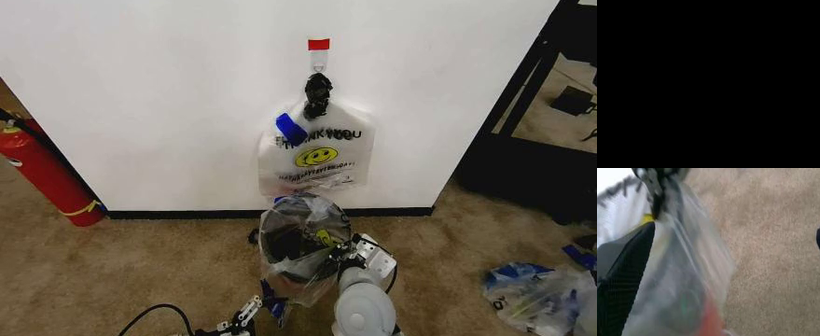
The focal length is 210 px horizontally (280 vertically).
**What distance separates the surface at 787,252 from the camera (mm)? Return JSON.**
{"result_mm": 489}

**distance from camera to the surface at 740,280 (mm)? Return JSON.**
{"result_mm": 527}

**Tell me the distance between the camera and the surface at 729,321. Answer in mm. Return JSON.**
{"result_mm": 487}

